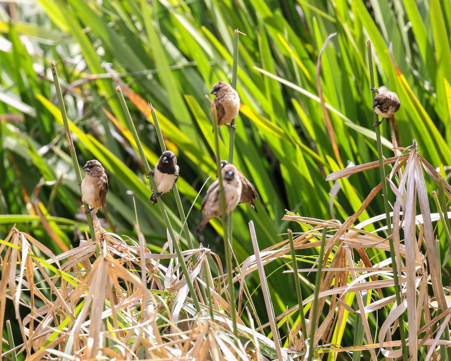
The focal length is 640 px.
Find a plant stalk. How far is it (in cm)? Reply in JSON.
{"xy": [224, 222], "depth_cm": 78.7}
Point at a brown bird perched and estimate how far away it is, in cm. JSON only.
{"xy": [215, 197], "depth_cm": 83.7}
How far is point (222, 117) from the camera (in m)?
1.060
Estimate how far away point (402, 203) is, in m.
1.039
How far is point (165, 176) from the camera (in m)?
1.013
